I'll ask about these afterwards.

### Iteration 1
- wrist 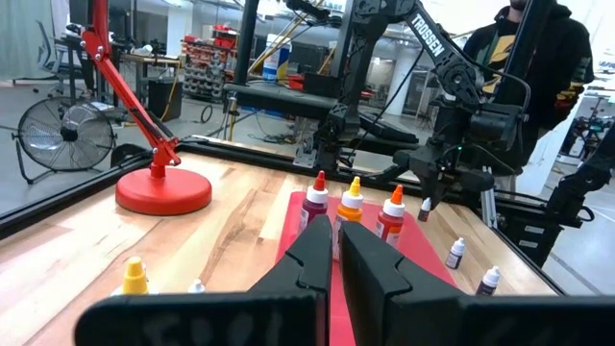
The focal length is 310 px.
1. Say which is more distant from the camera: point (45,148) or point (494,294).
point (45,148)

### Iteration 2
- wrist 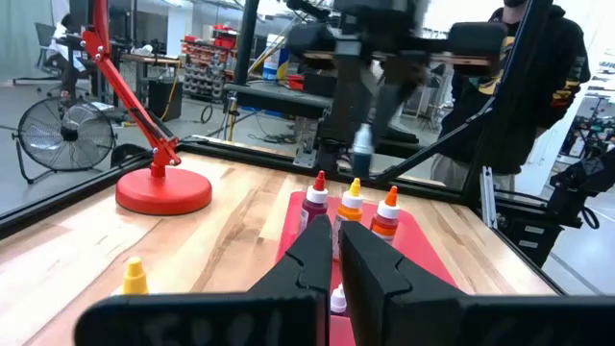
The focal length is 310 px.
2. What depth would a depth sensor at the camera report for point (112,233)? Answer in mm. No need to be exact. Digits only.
425

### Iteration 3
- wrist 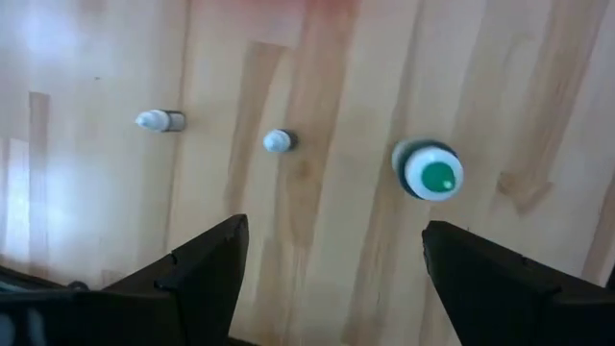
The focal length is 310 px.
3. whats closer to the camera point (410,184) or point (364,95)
point (410,184)
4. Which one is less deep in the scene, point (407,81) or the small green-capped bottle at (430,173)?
small green-capped bottle at (430,173)
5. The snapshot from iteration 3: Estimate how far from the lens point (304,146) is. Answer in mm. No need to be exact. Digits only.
245
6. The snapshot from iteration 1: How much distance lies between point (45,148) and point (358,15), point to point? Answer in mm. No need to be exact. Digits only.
2269
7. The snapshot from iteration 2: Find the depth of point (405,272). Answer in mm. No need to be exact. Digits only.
66
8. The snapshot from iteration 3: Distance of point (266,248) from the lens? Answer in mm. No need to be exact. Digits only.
262
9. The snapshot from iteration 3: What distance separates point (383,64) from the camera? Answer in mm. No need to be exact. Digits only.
227
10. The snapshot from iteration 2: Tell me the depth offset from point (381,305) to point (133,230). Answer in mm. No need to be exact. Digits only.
381
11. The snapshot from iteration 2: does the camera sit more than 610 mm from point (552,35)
yes
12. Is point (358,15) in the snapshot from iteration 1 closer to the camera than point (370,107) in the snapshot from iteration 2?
no
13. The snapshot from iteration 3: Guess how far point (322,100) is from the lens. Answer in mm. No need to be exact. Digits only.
237
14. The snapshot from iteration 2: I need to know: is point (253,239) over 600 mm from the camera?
no
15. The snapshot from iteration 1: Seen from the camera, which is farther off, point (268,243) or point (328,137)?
point (328,137)
